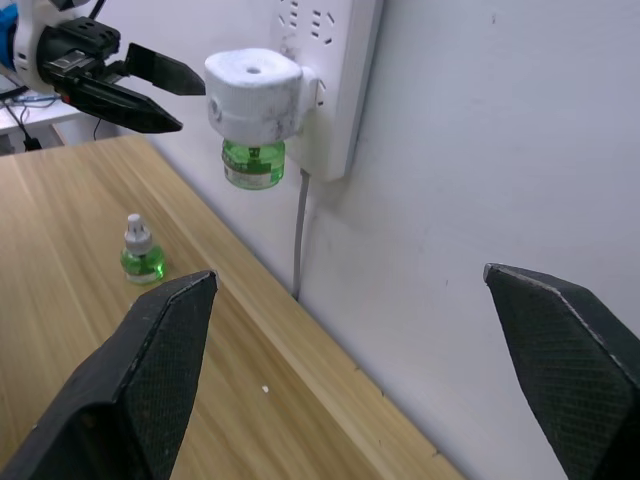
After swapping the positions of the green liquid bottle at pixel <252, 167> and the white cap at pixel <138, 240> in an editor, which side of the white cap at pixel <138, 240> is the green liquid bottle at pixel <252, 167> on, right or left?
[1] left
[2] right
-> 1
If the white cap at pixel <138, 240> swapped spots with whatever lies at the centre of the frame, would the white cap at pixel <138, 240> head left or right?
[1] left
[2] right
-> 2
